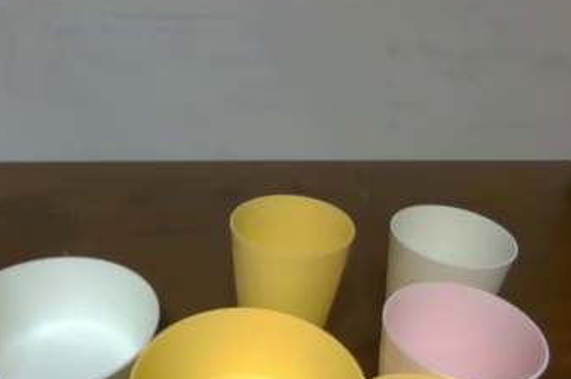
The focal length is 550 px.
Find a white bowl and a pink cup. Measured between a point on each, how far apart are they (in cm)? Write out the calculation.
White bowl: at (48, 329), depth ~ 35.6 cm
Pink cup: at (461, 337), depth ~ 30.6 cm
Offset in the image plane ~ 25.0 cm
Depth offset = 35.6 - 30.6 = 5.0 cm
Straight-line distance = sqrt(offset in the image plane**2 + depth offset**2) = sqrt(25.0**2 + 5.0**2) = 25.5 cm
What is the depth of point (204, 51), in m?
0.570
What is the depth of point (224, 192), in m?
0.565
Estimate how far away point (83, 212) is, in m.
0.507
